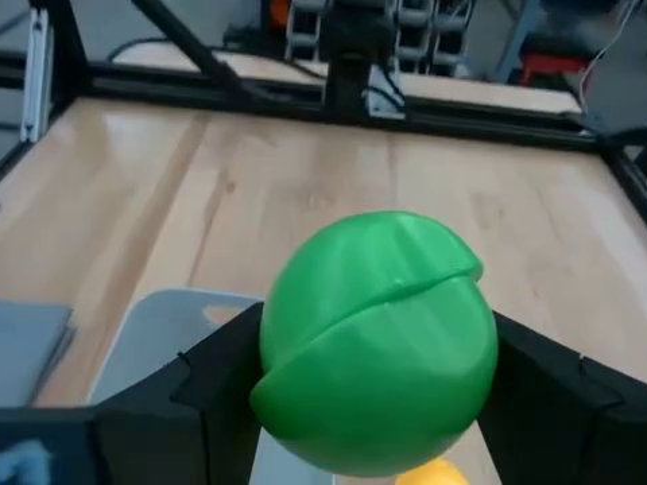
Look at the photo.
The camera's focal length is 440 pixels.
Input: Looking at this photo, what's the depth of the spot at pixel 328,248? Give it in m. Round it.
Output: 0.08 m.
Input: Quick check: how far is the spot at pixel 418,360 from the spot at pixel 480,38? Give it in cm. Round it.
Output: 307 cm.
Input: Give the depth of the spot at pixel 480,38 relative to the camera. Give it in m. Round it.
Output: 2.70 m.
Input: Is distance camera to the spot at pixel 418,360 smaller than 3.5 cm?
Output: Nope.
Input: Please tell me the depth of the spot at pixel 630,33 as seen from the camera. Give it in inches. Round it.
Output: 135 in.
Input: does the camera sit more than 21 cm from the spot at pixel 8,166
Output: Yep.
